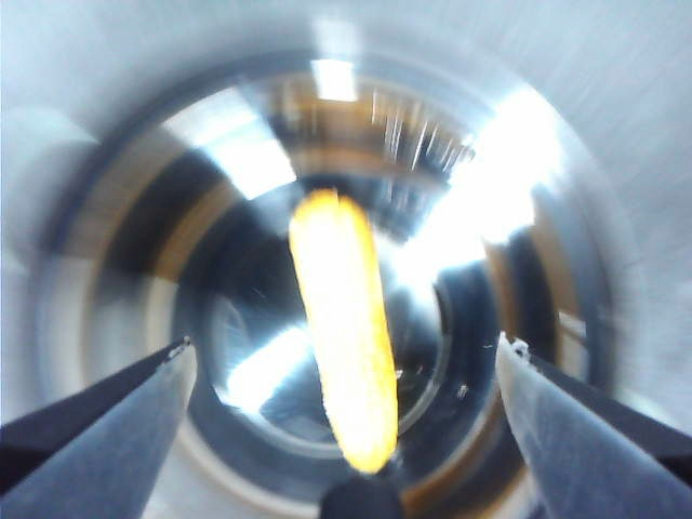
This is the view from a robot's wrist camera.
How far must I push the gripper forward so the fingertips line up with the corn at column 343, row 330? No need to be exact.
4 inches
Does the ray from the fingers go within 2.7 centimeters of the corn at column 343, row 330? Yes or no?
no
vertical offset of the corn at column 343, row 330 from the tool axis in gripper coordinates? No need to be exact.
down: 2 inches
